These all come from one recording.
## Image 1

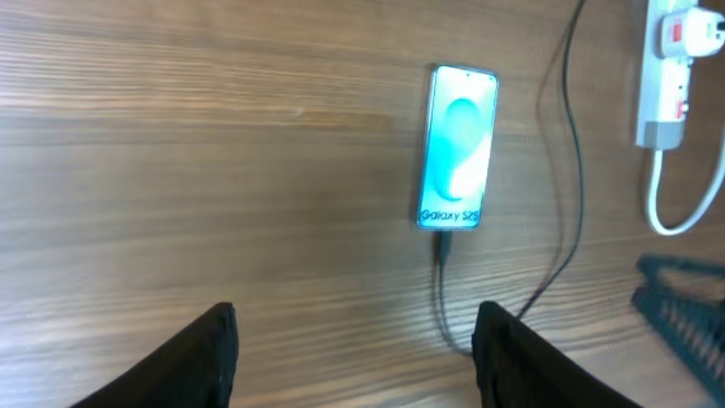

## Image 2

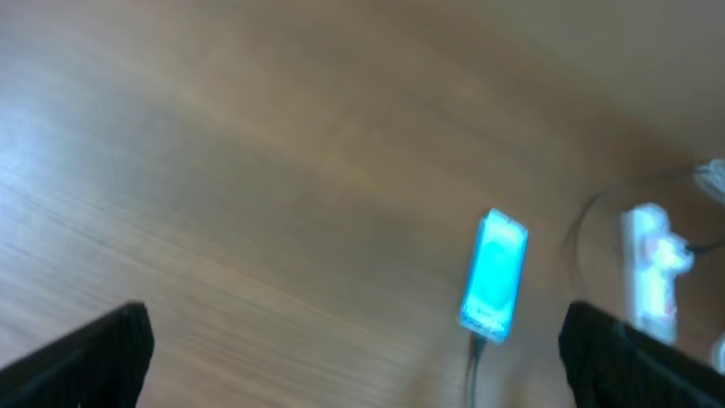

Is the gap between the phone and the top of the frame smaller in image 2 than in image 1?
no

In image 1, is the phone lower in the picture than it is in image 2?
no

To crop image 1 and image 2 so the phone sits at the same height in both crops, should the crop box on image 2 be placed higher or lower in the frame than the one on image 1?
lower

